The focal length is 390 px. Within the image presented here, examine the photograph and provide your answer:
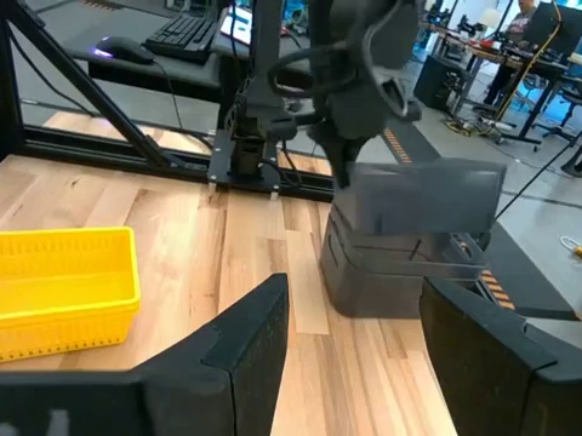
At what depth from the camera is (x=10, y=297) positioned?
420 mm

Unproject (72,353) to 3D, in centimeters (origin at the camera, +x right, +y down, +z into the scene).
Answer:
(-20.9, 13.0, 39.1)

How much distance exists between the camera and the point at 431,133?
3879 mm

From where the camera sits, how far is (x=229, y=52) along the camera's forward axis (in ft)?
3.02

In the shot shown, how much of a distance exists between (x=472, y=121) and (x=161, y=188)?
14.717 ft

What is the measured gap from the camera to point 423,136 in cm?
377.9

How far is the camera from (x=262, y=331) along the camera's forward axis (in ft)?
0.25

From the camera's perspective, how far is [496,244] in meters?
2.40

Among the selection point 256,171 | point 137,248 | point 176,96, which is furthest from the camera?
point 176,96

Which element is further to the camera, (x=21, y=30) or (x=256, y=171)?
(x=256, y=171)

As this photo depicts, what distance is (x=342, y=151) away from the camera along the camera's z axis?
17.31 inches

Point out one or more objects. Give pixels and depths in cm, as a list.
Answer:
- dark-grey basket [423, 191]: 43.4 cm

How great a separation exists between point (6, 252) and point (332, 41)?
0.38 metres

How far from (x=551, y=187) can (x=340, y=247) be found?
382.3cm

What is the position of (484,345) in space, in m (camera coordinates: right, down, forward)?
(0.036, 0.024, 0.069)

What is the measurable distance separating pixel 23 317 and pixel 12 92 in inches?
16.28

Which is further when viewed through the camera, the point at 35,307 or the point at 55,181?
the point at 55,181

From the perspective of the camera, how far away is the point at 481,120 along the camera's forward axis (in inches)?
172.50
